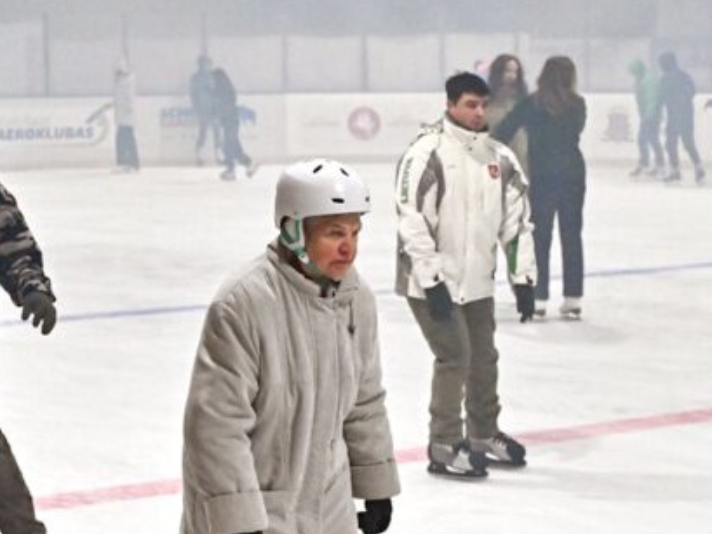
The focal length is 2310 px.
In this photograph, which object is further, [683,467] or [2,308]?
[2,308]

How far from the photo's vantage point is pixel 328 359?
15.3 ft

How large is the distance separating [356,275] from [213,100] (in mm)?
29246

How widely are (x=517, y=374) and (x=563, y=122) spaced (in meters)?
2.43

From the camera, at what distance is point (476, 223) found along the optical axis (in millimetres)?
9020

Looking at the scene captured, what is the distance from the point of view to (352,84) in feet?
125

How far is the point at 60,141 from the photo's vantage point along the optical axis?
35.3 meters

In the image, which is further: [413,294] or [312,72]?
[312,72]

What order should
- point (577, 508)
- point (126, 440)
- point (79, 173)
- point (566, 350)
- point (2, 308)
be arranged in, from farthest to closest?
point (79, 173)
point (2, 308)
point (566, 350)
point (126, 440)
point (577, 508)

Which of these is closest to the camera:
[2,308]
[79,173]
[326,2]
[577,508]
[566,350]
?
[577,508]

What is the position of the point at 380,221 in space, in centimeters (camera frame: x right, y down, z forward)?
(24, -45, 2302)

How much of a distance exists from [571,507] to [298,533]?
367 centimetres

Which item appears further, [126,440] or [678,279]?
[678,279]

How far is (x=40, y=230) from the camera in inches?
871

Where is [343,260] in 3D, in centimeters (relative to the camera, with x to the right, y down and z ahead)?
(-2, -1, 460)

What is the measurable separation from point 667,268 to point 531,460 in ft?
28.2

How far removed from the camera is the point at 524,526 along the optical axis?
783cm

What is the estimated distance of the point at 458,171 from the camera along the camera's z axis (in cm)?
909

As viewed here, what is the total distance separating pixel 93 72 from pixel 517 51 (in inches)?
274

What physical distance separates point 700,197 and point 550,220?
12847mm

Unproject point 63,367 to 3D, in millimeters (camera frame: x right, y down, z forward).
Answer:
(-1529, 529, 12132)

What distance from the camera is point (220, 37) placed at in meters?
38.7

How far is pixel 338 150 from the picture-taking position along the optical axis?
36.8 m
